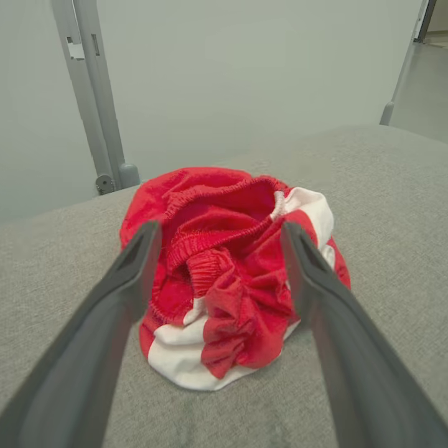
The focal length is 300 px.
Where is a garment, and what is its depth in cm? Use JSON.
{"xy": [221, 319], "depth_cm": 16.9}
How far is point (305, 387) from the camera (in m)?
0.186
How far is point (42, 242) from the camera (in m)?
0.298
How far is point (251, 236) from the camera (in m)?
0.210
